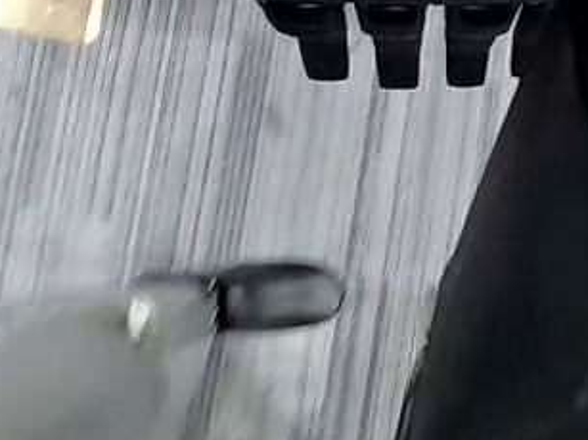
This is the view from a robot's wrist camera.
Query: From this vantage point, how far off is the spot at <468, 41>?
Result: 131 mm
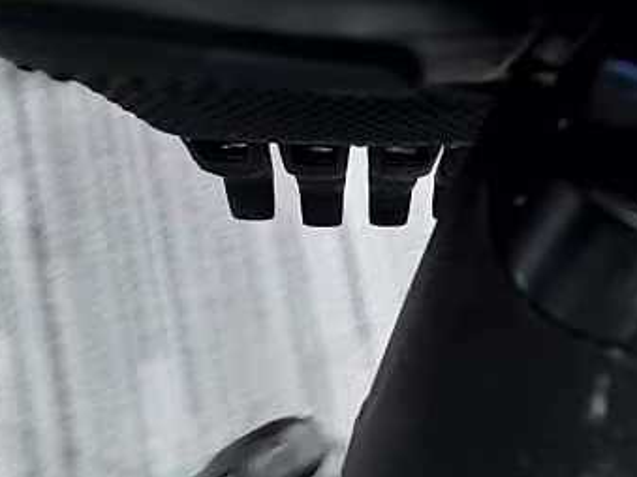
Query: From this vantage point, how far off is the spot at <388, 190>?
Result: 149 mm
